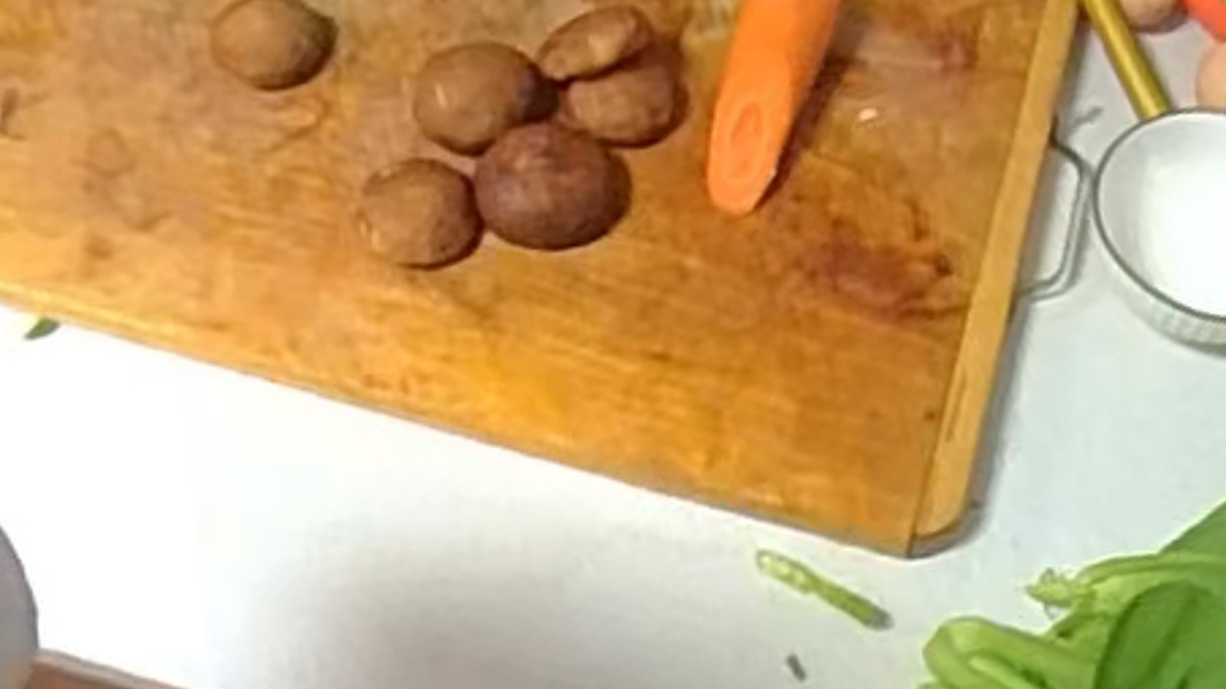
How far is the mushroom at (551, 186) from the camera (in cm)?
69.5
